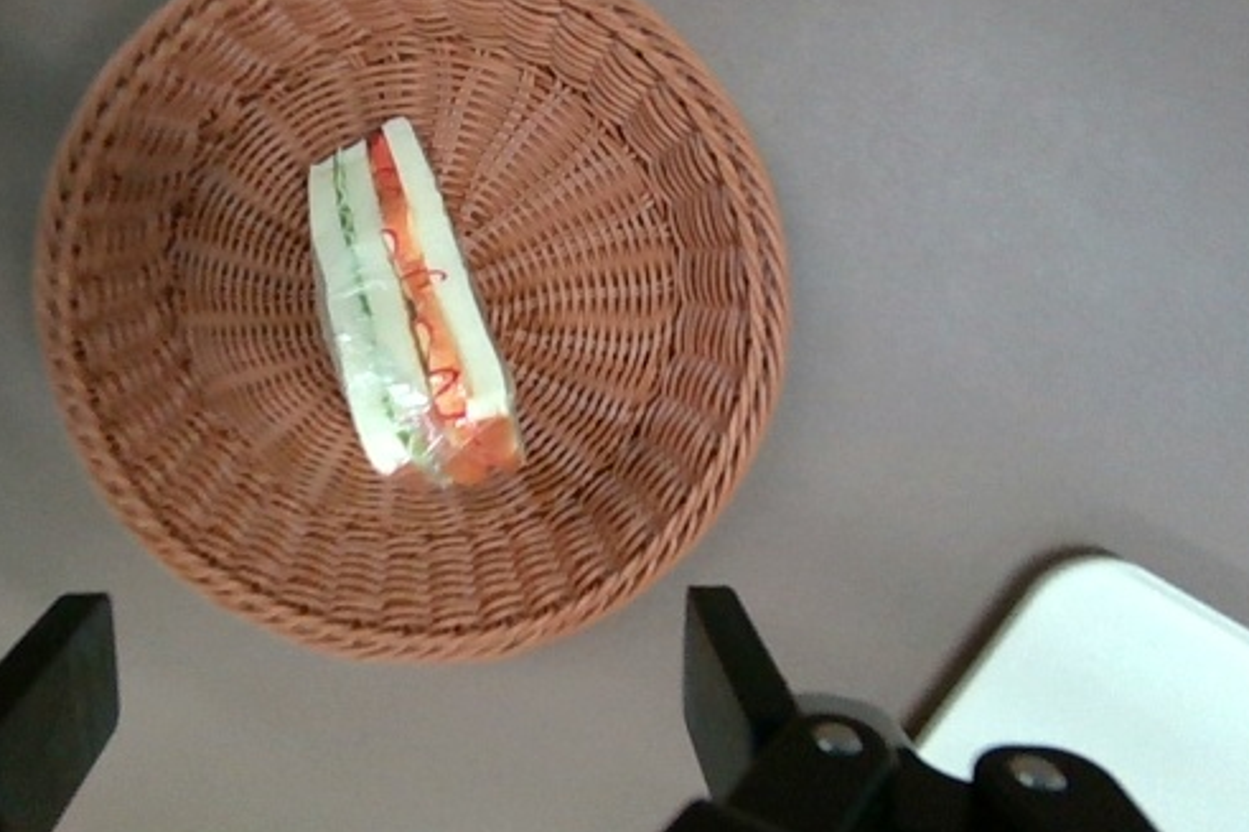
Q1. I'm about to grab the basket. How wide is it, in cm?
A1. 28.9

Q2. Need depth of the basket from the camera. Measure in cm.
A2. 39.6

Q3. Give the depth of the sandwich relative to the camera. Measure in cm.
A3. 34.2

